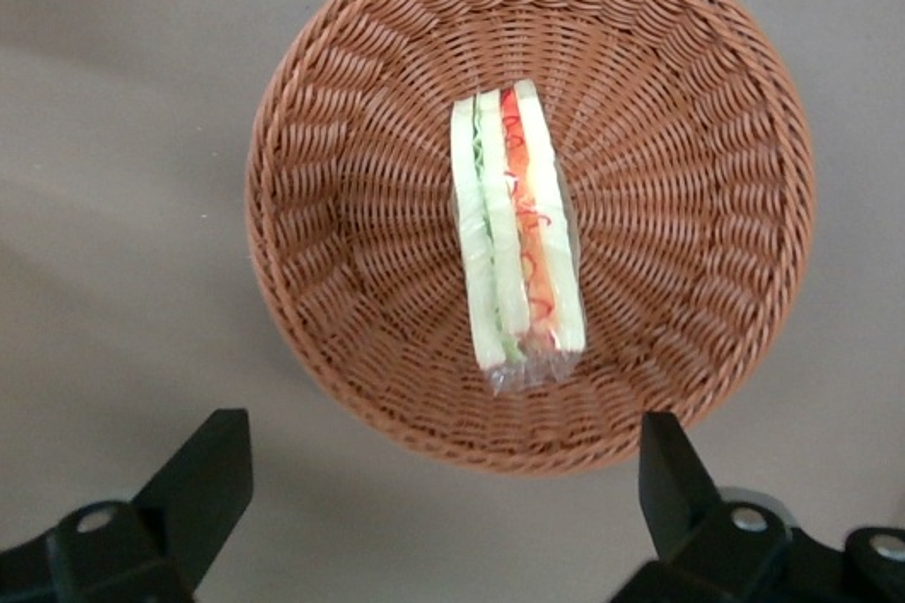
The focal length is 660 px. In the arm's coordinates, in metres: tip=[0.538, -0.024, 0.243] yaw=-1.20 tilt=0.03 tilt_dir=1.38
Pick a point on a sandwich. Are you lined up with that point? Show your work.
Sandwich: pixel (516, 238)
Where the gripper would land: (477, 283)
Offset right in the picture ≈ 0.018 m
Offset up in the picture ≈ 0.018 m
Picture right, in the arm's axes = (cos(yaw), sin(yaw)) = (cos(-1.20), sin(-1.20)) = (0.362, -0.932)
Picture up, in the arm's axes = (-sin(yaw), cos(yaw)) = (0.932, 0.362)
Move = offset right * picture right + offset up * picture up = 0.018 * (0.362, -0.932) + 0.018 * (0.932, 0.362) = (0.023, -0.010) m
Goal = tip + move = (0.538, -0.024) + (0.023, -0.010) = (0.561, -0.034) m
Distance to move = sqrt(0.023^2 + (-0.010)^2) = 0.025 m
Lined up (within 0.02 m)? 0.025 >= 0.02, so no
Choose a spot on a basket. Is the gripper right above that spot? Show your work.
Basket: pixel (700, 132)
Where the gripper would land: (477, 283)
Offset right in the picture ≈ 0.122 m
Offset up in the picture ≈ 0.061 m
Picture right, in the arm's axes = (cos(yaw), sin(yaw)) = (cos(-1.20), sin(-1.20)) = (0.362, -0.932)
Picture up, in the arm's axes = (-sin(yaw), cos(yaw)) = (0.932, 0.362)
Move = offset right * picture right + offset up * picture up = 0.122 * (0.362, -0.932) + 0.061 * (0.932, 0.362) = (0.101, -0.092) m
Goal = tip + move = (0.538, -0.024) + (0.101, -0.092) = (0.639, -0.116) m
Distance to move = sqrt(0.101^2 + (-0.092)^2) = 0.137 m
Lined up (within 0.02 m)? 0.137 >= 0.02, so no
